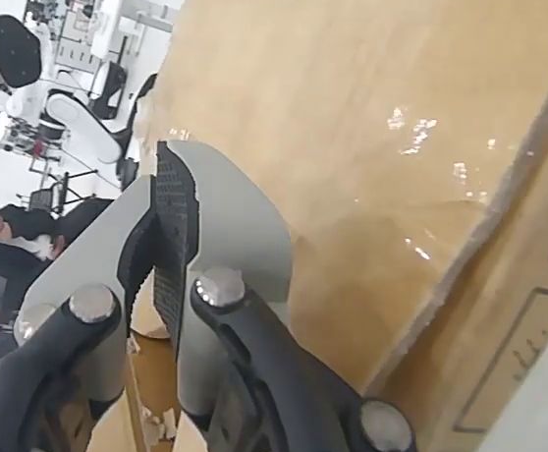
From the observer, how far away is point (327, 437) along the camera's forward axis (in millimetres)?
71

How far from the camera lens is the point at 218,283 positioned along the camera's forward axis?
0.09m

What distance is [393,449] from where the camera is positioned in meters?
0.08

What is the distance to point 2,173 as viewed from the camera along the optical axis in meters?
5.35
